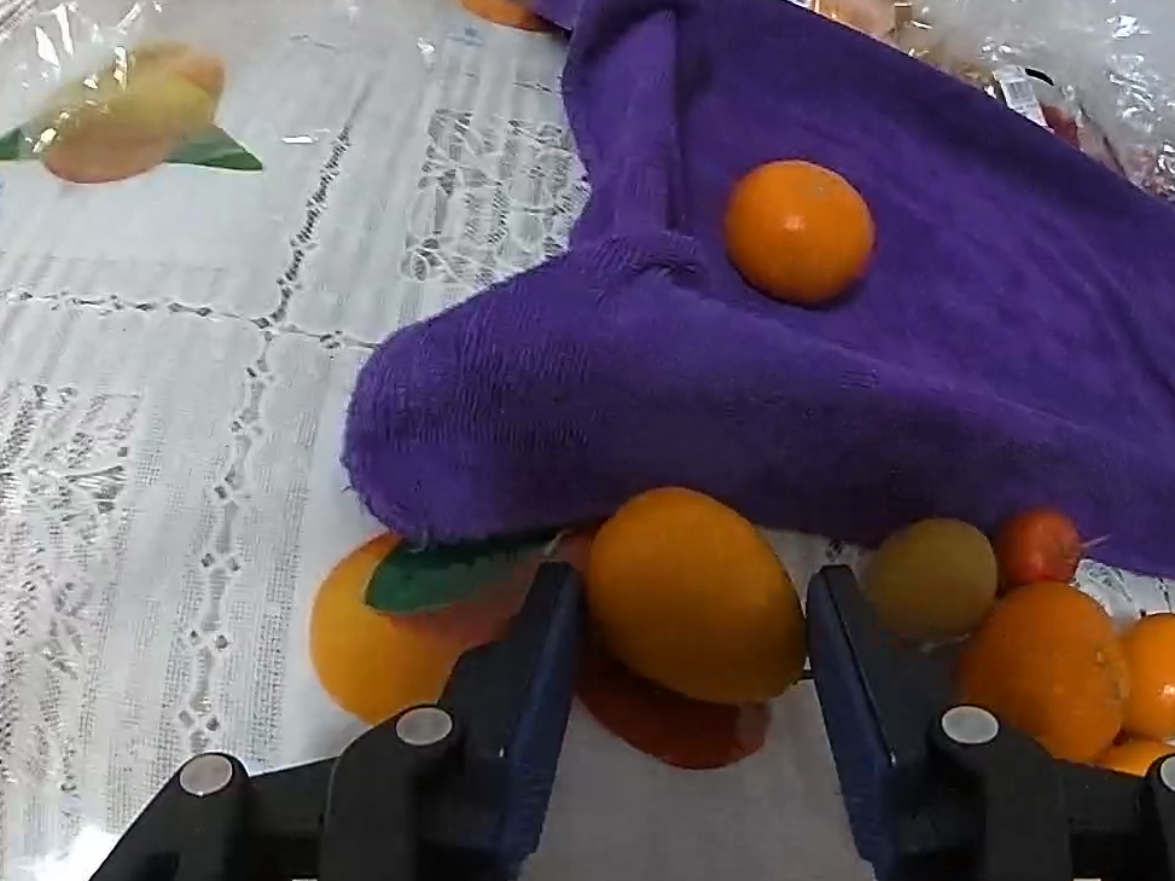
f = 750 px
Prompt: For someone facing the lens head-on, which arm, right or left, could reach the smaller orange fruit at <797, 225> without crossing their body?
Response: left

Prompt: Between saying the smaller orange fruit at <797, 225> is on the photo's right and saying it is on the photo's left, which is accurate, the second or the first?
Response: the first

